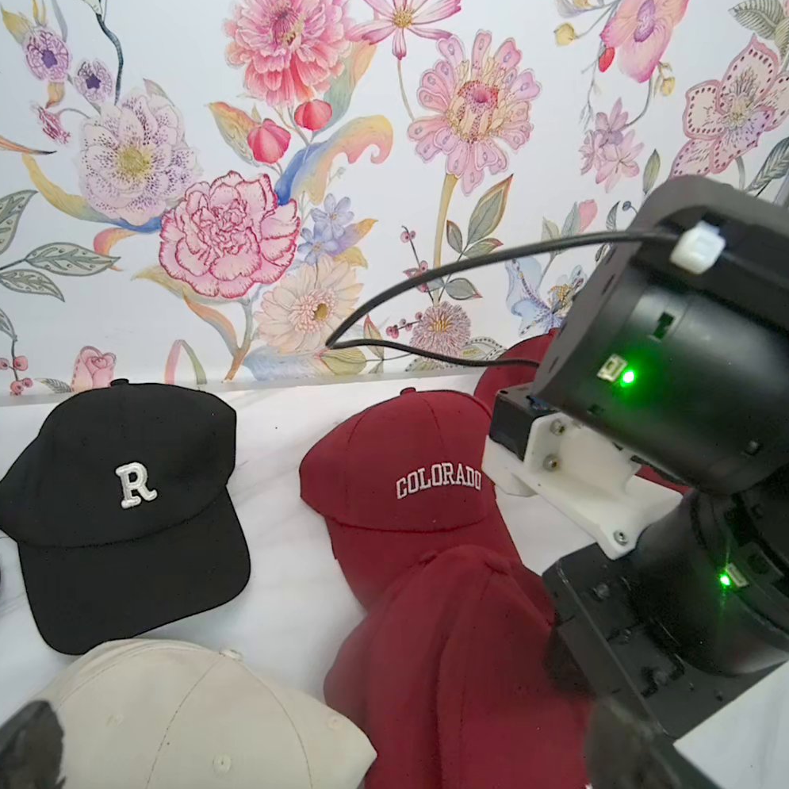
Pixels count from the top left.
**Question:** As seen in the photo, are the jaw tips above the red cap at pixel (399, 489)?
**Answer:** No.

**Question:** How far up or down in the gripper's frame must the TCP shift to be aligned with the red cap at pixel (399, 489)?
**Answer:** Go 6.1 in down.

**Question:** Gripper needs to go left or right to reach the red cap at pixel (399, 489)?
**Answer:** I'd say right.

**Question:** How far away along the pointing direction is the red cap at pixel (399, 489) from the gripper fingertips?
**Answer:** Around 12.4 in to go.

